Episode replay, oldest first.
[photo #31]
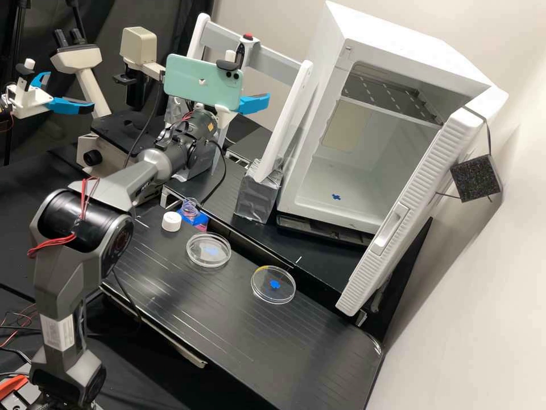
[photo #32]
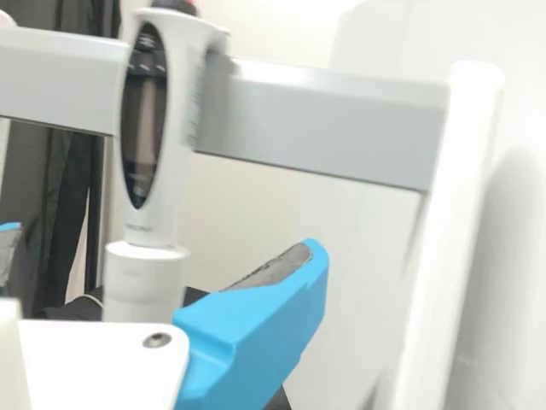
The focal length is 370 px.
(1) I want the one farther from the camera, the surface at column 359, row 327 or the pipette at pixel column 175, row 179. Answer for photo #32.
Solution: The surface at column 359, row 327
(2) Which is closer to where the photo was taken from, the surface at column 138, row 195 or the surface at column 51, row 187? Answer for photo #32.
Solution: The surface at column 138, row 195
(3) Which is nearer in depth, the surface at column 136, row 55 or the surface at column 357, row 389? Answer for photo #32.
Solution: The surface at column 136, row 55
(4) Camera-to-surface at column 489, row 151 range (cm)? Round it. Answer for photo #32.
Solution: 17 cm
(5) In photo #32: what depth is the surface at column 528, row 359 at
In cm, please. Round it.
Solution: 18 cm
